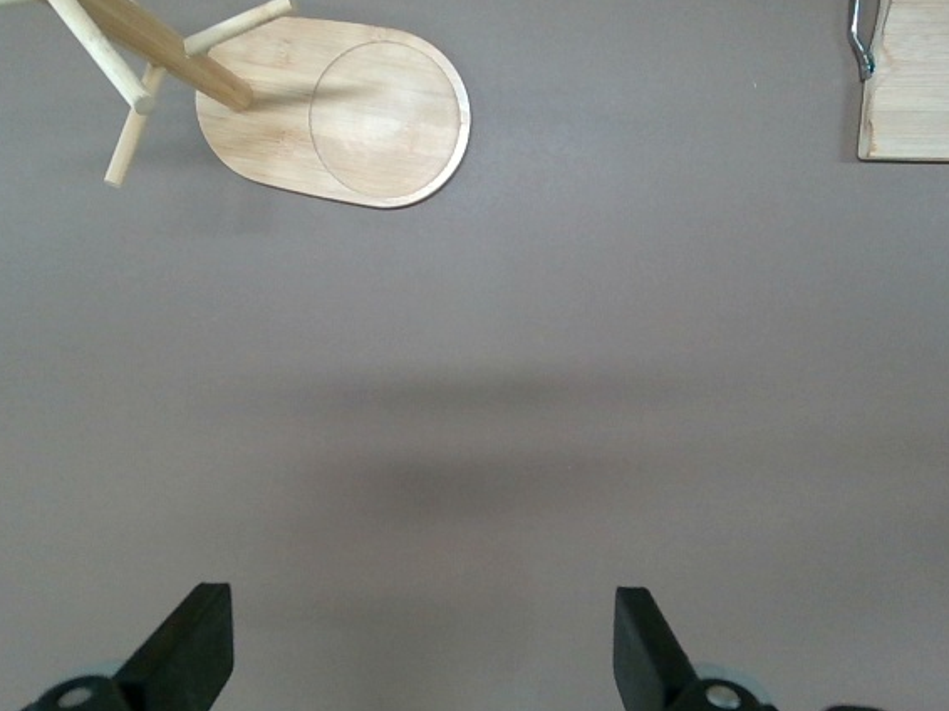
[request] how much to nudge the hand left or right for the rack at (342, 109)
(a) right 88 millimeters (b) left 88 millimeters
[reply] (b)
[request] How far above or below the gripper's pointing line is the rack at (342, 109) in the wrist camera image?
(a) up 222 millimeters (b) down 222 millimeters
[reply] (a)
[request] Forward distance along the gripper's pointing direction, fingertips to the rack at (342, 109)?
(a) 105 millimeters (b) 368 millimeters (c) 196 millimeters
[reply] (b)
